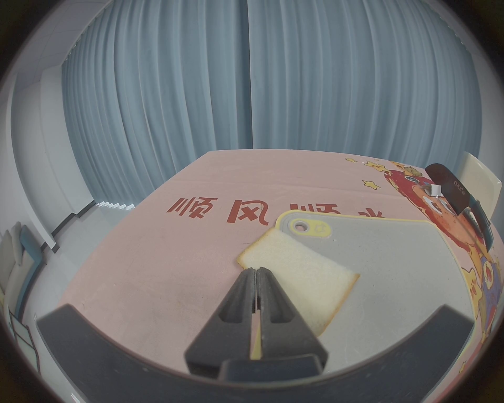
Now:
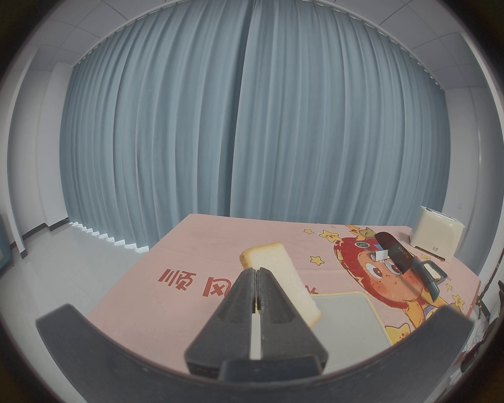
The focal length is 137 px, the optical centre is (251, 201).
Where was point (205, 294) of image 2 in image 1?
[230, 220]
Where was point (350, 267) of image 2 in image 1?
[409, 196]
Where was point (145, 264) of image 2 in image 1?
[153, 198]
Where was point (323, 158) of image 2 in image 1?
[354, 93]
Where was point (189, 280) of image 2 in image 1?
[208, 206]
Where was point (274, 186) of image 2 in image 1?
[301, 125]
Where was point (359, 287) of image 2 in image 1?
[425, 217]
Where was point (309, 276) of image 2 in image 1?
[368, 198]
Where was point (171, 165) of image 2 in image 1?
[184, 117]
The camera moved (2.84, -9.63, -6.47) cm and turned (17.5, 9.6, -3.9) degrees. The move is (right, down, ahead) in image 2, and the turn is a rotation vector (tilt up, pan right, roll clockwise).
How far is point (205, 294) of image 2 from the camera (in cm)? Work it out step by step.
In image 1: (230, 220)
Lens distortion: too large to triangulate
Depth by eye ≈ 20.3 cm
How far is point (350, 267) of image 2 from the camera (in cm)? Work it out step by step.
In image 1: (409, 196)
Lens distortion: too large to triangulate
Depth by eye ≈ 27.8 cm
